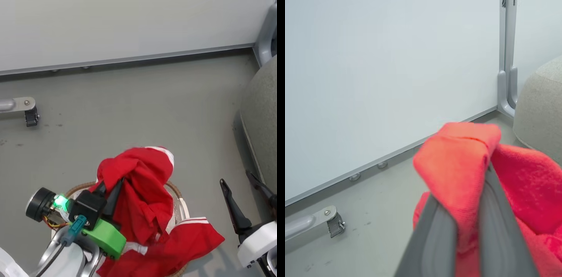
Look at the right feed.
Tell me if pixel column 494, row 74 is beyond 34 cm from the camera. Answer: Yes
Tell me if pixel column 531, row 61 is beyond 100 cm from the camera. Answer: No
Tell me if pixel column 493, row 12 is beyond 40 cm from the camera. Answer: Yes
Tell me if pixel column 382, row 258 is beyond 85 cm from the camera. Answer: No
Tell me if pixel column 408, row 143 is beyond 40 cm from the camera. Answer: Yes
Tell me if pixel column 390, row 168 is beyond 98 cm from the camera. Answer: No
